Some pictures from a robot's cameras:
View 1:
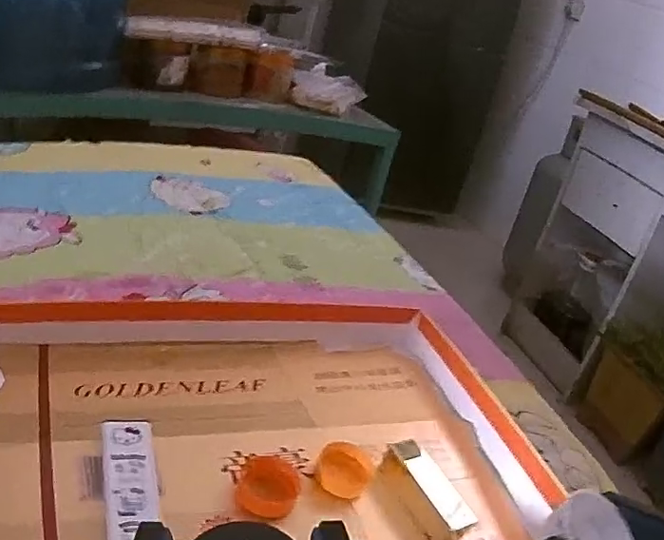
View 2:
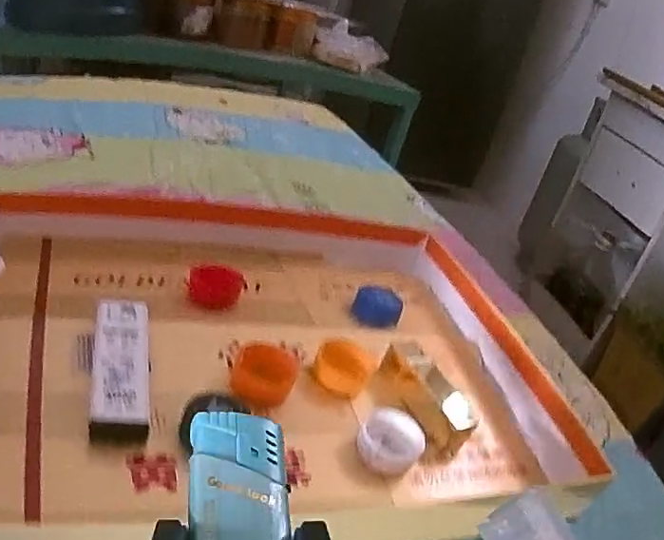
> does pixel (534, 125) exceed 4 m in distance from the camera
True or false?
False
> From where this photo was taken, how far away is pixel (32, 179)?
0.40 m
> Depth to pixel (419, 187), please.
2.39 m
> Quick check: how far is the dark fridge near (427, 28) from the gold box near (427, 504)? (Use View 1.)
2.06 m
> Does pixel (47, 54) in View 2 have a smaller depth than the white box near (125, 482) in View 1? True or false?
False
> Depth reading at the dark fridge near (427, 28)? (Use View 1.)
2.03 m
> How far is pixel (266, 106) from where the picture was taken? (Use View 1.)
1.08 m
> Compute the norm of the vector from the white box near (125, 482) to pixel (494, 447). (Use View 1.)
0.22 m
